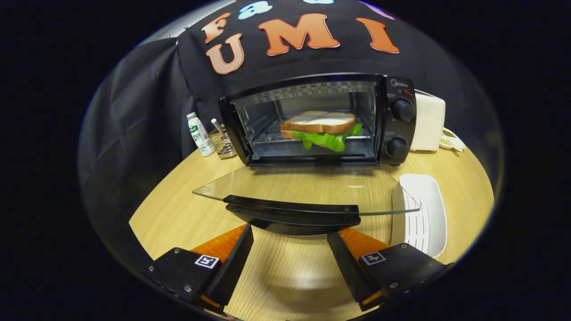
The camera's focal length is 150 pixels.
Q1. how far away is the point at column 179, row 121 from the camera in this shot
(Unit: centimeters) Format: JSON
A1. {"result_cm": 70.7}

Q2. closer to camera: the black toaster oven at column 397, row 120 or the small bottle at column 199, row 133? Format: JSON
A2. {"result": "black toaster oven"}

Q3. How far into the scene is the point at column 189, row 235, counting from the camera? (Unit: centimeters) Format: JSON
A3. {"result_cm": 19.7}

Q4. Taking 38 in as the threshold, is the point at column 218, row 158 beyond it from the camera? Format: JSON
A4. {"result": false}

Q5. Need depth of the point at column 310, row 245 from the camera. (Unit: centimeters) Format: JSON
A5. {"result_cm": 16.1}

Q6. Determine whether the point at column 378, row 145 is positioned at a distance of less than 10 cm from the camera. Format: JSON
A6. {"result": false}

